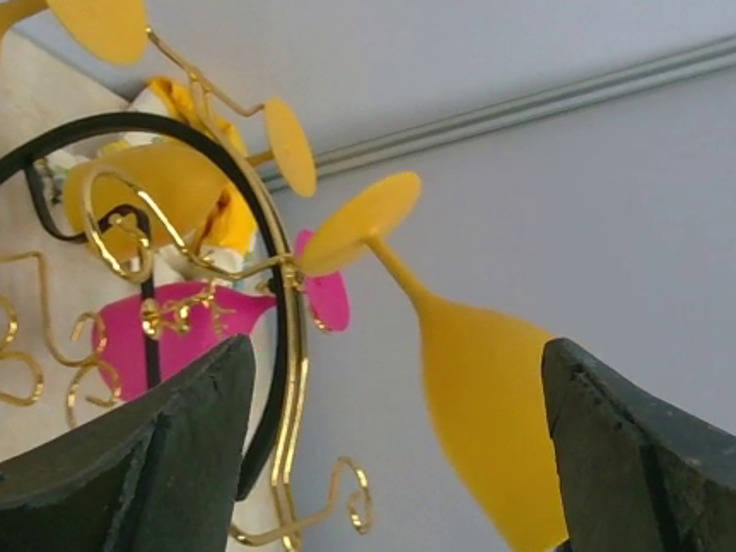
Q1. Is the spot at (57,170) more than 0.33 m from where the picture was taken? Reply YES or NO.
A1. YES.

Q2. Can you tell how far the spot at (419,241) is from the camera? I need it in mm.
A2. 927 mm.

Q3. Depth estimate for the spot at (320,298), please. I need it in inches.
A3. 17.5 in.

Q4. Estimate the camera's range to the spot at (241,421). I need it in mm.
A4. 140 mm.

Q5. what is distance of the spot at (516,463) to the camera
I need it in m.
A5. 0.273 m.

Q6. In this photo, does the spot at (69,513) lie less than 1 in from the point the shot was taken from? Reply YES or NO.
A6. NO.

